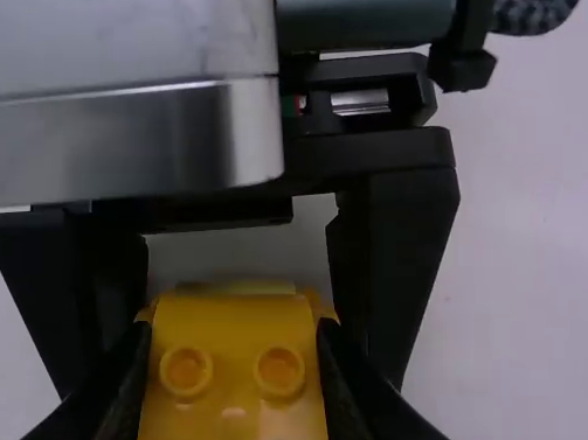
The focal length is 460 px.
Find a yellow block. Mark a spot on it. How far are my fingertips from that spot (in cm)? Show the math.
Where the fingertips would meet: at (236, 347), depth ≈ 9.5 cm
Yellow block: at (233, 389), depth ≈ 8.2 cm
Ahead = object depth - fingertip depth = 8.2 - 9.5 = -1.3 cm
Right of the fingertips ≈ -0.1 cm
Down from the fingertips ≈ 0.3 cm
Distance = √(ahead² + right² + down²) = √((-1.3)² + (-0.1)² + 0.3²) = 1.3 cm
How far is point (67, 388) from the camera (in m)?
0.109
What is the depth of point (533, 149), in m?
0.196
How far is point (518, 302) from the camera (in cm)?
15.1
